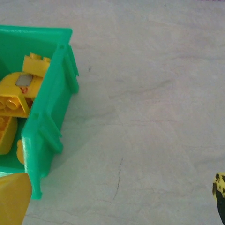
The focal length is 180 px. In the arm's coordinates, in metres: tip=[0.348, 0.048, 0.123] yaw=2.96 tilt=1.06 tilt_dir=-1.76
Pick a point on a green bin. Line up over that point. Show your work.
Green bin: pixel (46, 117)
Where the gripper would land: (121, 210)
Gap right in the picture: about -0.066 m
Gap up in the picture: about 0.065 m
Picture right, in the arm's axes = (cos(yaw), sin(yaw)) = (cos(2.96), sin(2.96)) = (-0.984, 0.181)
Picture up, in the arm's axes = (-sin(yaw), cos(yaw)) = (-0.181, -0.984)
Move = gap right * picture right + gap up * picture up = -0.066 * (-0.984, 0.181) + 0.065 * (-0.181, -0.984) = (0.053, -0.076) m
Target = tip + move = (0.348, 0.048) + (0.053, -0.076) = (0.401, -0.028) m
Length of the move = sqrt(0.053^2 + (-0.076)^2) = 0.093 m
Already lined up (within 0.02 m)? 0.093 >= 0.02, so no
